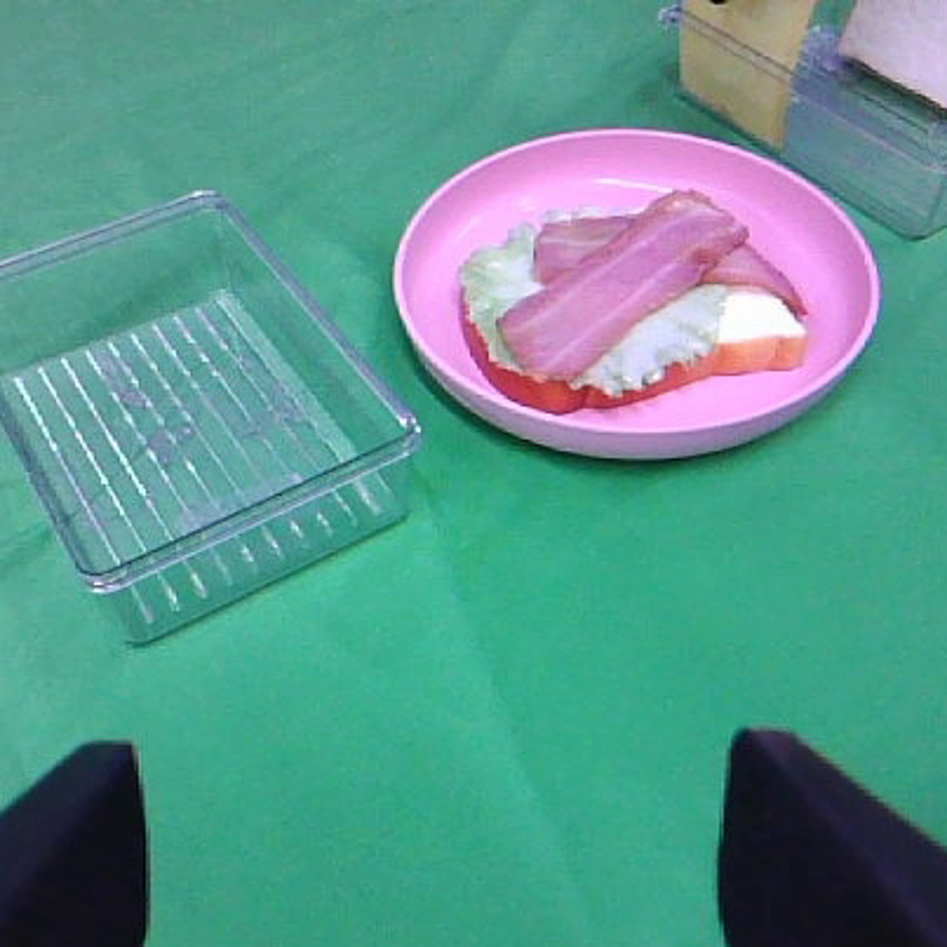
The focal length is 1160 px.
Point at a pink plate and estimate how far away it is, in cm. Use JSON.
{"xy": [616, 170], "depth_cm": 58.2}
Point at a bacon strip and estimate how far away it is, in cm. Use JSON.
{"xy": [565, 327], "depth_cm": 48.6}
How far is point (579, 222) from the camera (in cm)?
54.1
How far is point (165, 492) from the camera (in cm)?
48.0
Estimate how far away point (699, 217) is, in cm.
52.6
